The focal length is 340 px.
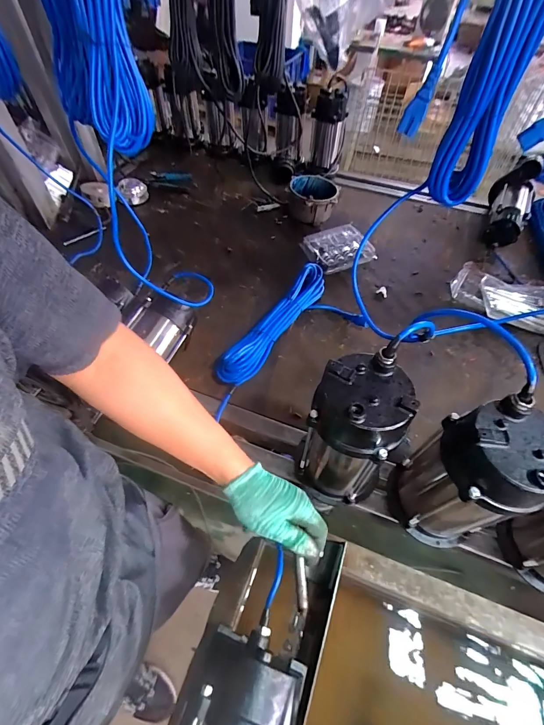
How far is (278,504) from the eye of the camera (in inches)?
16.13

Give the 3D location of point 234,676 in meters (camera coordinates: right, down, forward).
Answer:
(-0.039, 0.334, 0.363)

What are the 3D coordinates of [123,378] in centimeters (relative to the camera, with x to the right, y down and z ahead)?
(-17.0, 1.8, 39.0)

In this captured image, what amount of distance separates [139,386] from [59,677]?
0.25 meters

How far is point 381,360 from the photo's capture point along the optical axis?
16.36 inches

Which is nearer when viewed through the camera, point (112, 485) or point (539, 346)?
point (112, 485)

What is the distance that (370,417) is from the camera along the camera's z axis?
386mm

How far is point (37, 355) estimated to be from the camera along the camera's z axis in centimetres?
30.6

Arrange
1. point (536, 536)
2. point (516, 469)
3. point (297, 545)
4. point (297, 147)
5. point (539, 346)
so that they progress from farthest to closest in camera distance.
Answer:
point (297, 147), point (539, 346), point (536, 536), point (297, 545), point (516, 469)

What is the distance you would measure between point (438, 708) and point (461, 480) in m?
0.47

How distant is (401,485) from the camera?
0.58 m

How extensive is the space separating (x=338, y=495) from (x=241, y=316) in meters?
0.45

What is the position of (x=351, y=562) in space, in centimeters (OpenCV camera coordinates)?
(12.2, 30.9, 52.7)

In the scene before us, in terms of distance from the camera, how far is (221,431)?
0.43 meters

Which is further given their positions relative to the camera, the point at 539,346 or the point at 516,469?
the point at 539,346

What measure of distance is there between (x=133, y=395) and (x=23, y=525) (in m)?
0.19

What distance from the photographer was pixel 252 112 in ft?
3.28

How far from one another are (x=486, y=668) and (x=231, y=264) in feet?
3.19

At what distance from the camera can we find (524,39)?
36.7 centimetres

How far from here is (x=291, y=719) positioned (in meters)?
0.36

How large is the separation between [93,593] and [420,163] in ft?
8.99

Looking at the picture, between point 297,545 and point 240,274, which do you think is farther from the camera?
point 240,274

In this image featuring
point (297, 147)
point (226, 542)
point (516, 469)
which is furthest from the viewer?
point (226, 542)
